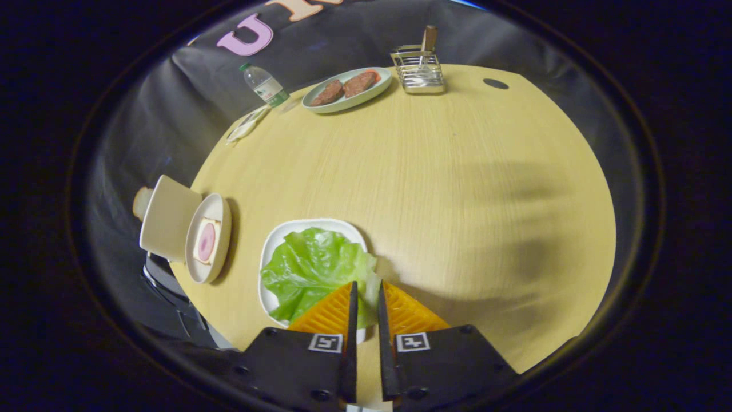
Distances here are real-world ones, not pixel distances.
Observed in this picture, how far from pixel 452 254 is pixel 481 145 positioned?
0.531 ft

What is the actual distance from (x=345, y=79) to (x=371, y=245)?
0.46 meters

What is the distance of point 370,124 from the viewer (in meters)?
0.26

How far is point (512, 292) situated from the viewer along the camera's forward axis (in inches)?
4.87

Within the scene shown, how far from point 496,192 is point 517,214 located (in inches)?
1.43

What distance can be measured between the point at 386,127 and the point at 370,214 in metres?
0.16

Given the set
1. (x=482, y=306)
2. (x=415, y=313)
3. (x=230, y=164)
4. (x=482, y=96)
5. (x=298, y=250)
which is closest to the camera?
(x=415, y=313)

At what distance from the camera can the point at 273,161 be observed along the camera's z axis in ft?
1.01

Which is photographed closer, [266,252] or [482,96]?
[266,252]

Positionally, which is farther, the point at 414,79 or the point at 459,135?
the point at 414,79

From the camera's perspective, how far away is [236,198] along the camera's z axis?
30.8 centimetres

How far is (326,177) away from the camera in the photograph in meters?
0.24

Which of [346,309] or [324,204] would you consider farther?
[324,204]

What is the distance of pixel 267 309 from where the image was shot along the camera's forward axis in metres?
0.17

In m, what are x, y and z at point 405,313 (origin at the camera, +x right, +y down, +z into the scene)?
(0.021, 0.070, 0.097)

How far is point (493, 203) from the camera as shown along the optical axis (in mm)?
165

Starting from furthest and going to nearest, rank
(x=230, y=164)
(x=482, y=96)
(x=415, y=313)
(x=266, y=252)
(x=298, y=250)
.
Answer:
1. (x=230, y=164)
2. (x=482, y=96)
3. (x=266, y=252)
4. (x=298, y=250)
5. (x=415, y=313)

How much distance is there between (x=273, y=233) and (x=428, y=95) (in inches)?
13.79

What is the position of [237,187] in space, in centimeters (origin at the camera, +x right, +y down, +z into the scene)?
(-28.5, -6.4, 32.5)

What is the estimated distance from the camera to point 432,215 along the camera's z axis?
0.595ft

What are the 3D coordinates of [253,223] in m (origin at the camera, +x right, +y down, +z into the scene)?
(-0.191, 0.018, 0.261)

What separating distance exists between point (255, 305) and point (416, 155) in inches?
12.76

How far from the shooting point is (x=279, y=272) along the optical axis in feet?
0.56
